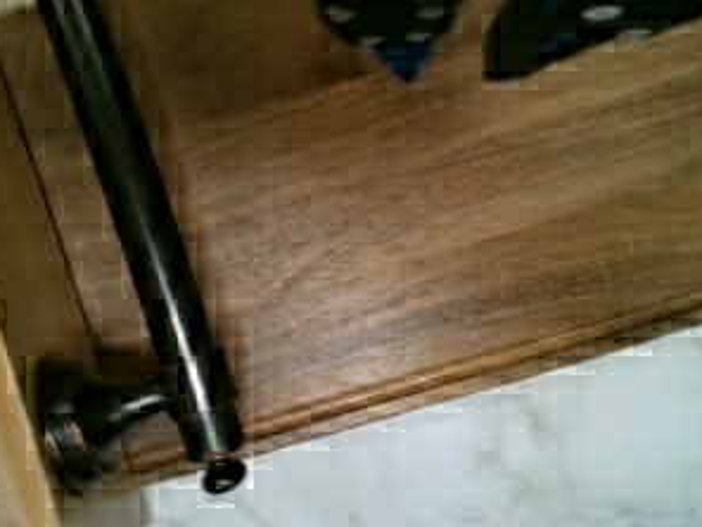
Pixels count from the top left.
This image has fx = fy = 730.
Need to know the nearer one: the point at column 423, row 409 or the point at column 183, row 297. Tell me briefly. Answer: It's the point at column 183, row 297.
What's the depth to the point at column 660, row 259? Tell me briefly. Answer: I'd say 33.9 cm.
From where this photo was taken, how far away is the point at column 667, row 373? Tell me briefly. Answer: 35.2 cm or so.
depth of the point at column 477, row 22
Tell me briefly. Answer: It's roughly 33.5 cm from the lens.
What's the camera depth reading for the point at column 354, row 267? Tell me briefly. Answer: 33.0 cm.
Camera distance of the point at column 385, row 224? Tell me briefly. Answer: Approximately 33.1 cm.
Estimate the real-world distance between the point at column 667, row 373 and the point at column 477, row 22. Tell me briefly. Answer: The distance is about 18.5 cm.
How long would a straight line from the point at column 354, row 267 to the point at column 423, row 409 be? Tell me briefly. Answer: 7.5 cm or so.
